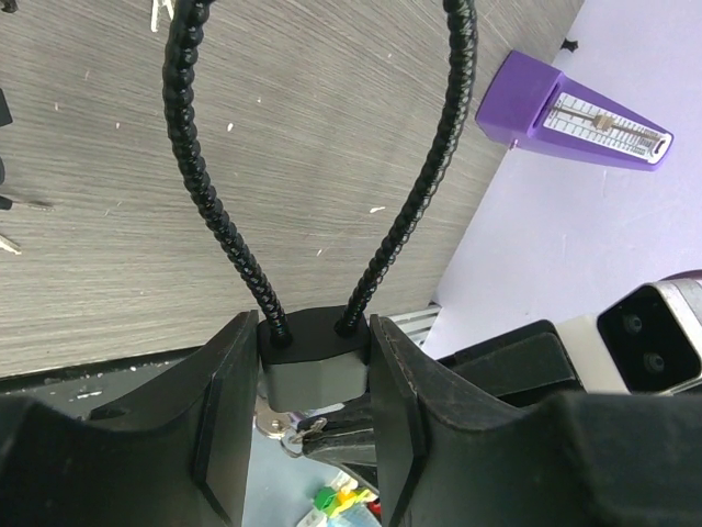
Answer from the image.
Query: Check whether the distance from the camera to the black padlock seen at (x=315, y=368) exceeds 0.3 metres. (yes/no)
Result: No
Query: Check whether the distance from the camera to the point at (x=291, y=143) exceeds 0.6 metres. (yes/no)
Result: No
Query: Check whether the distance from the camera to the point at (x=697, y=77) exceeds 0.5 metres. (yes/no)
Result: Yes
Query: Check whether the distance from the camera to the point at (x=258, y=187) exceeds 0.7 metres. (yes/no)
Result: No
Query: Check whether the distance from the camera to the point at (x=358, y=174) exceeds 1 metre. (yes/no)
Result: No
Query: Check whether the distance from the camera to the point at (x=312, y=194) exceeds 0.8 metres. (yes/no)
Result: No
